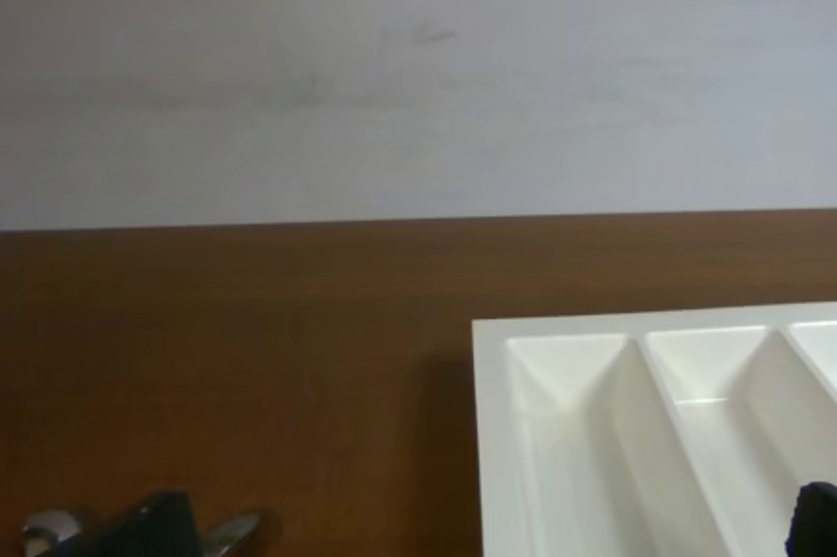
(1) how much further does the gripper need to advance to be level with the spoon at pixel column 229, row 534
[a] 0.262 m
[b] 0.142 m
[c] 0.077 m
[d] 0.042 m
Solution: [b]
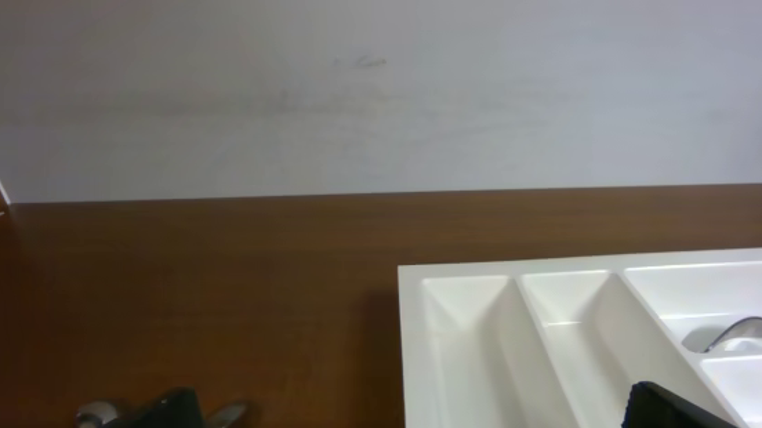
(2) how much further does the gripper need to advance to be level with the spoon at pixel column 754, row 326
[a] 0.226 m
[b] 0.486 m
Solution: [a]
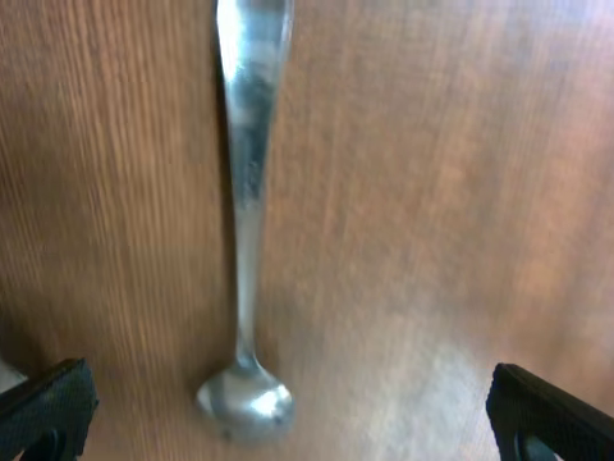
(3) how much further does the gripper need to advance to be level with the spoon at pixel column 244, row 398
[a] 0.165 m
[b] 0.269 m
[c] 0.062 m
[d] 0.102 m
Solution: [c]
